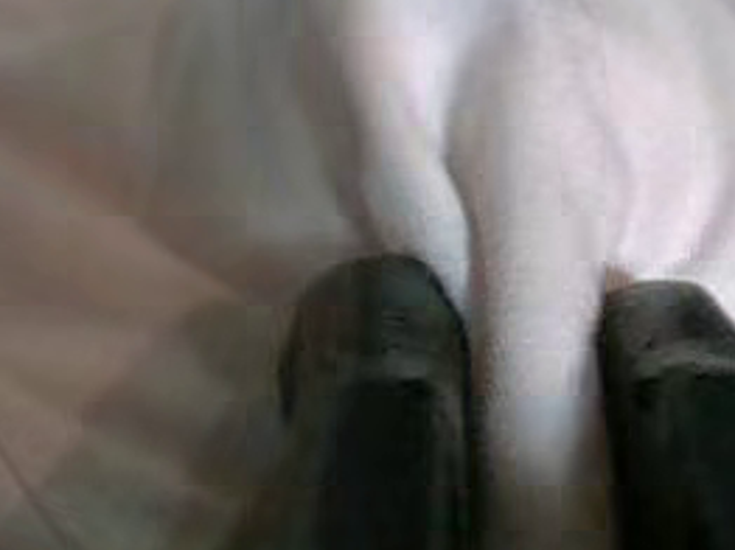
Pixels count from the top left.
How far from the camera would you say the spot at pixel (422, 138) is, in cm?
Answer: I'd estimate 9.5 cm.
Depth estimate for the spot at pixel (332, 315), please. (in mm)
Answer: I'd estimate 80 mm.
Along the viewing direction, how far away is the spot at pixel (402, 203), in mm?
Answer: The camera is 92 mm from the spot at pixel (402, 203).
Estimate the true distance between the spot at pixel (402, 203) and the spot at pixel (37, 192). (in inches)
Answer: That's roughly 2.4 in.
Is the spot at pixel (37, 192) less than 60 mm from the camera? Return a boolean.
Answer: false
